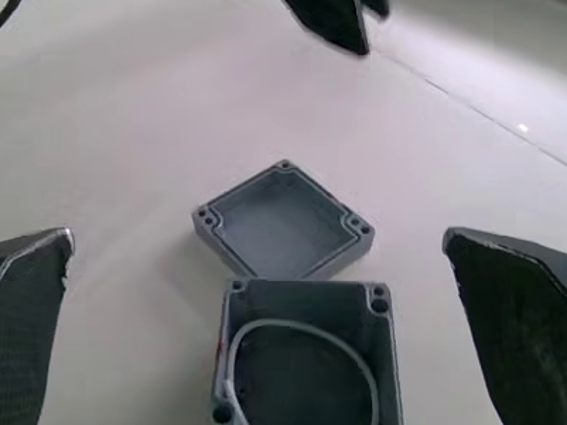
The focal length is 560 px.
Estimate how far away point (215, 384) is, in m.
0.21
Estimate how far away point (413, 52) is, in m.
0.43
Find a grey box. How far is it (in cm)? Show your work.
Location: (352, 311)
Edge pixels: (213, 382), (399, 389)
Size in the image = √((399 - 213)² + (389 - 382)²) = 186 px
Actual size ≈ 6.9 cm
Depth = focal length × actual size / size in the image = 560 × 6.9 / 186 = 20.8 cm
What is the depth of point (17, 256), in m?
0.08
